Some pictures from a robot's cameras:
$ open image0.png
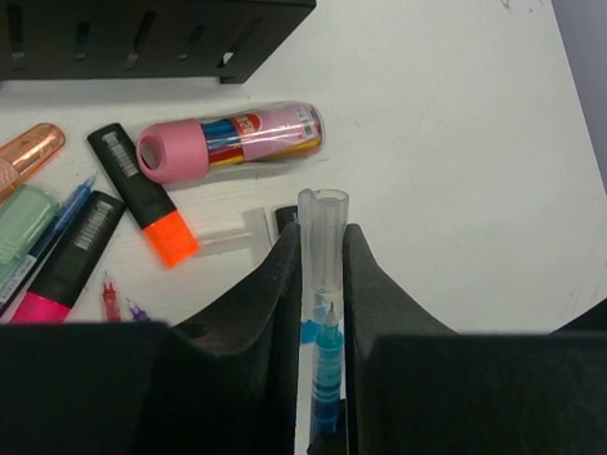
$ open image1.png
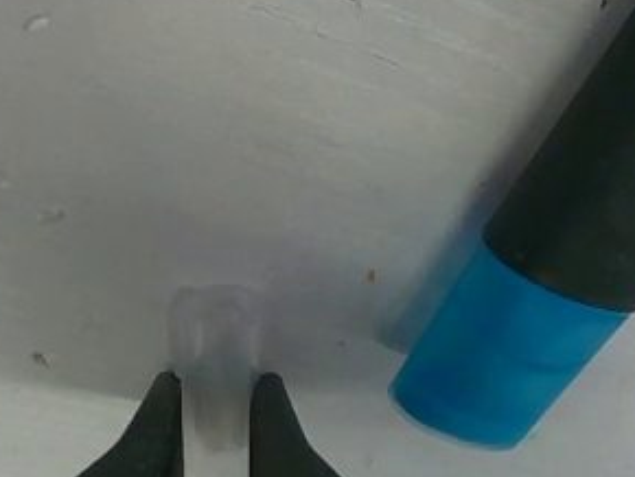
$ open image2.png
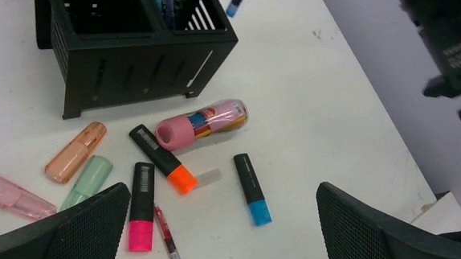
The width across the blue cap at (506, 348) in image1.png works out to 2.3 cm.
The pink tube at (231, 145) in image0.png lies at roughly 35.2 cm from the camera.
